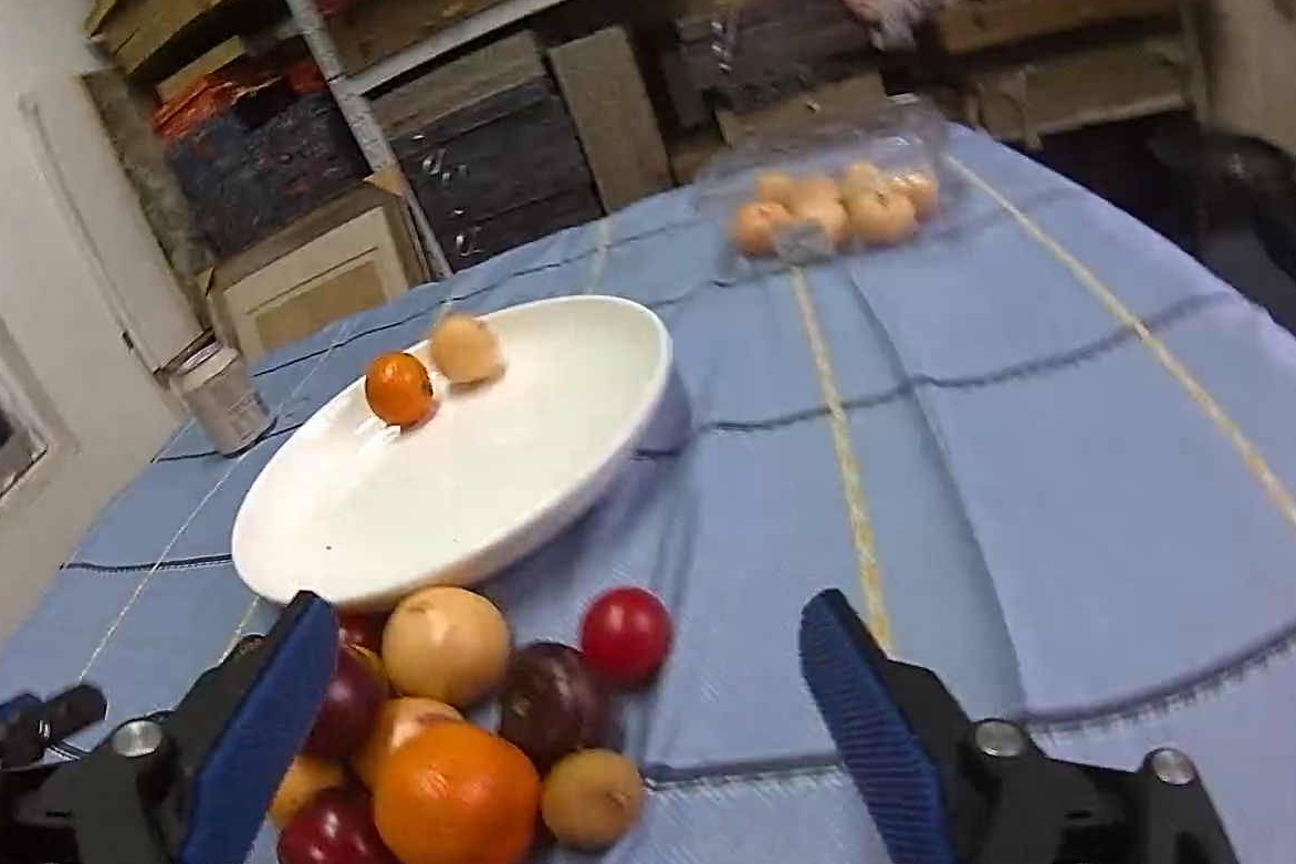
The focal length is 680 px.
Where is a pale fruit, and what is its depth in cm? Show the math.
Location: (464, 350)
Endpoints: (453, 312), (476, 387)
Size in the image = √((476 - 453)² + (387 - 312)²) = 78 px
Actual size ≈ 5.1 cm
Distance = focal length · actual size / size in the image = 680 · 5.1 / 78 = 44.5 cm
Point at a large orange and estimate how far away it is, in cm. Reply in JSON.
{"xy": [457, 801], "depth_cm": 15.4}
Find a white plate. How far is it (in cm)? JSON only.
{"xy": [401, 513], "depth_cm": 35.0}
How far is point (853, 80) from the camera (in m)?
1.127
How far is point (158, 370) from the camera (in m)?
1.478
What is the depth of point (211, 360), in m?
0.536
